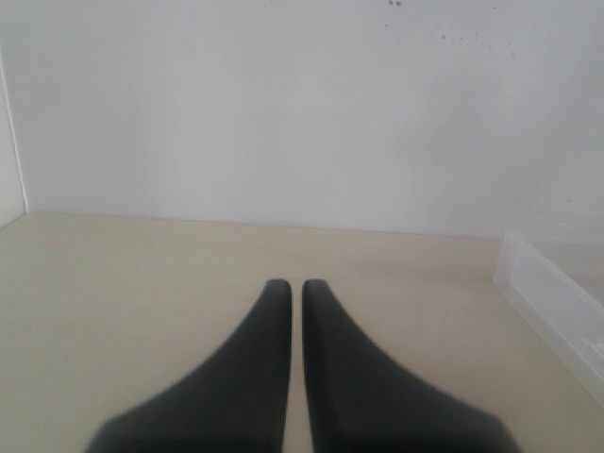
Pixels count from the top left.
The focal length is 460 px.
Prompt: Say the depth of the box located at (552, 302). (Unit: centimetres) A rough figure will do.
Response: about 44 cm

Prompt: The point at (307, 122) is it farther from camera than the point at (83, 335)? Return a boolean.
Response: true

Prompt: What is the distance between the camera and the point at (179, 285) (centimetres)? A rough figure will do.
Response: about 51 cm

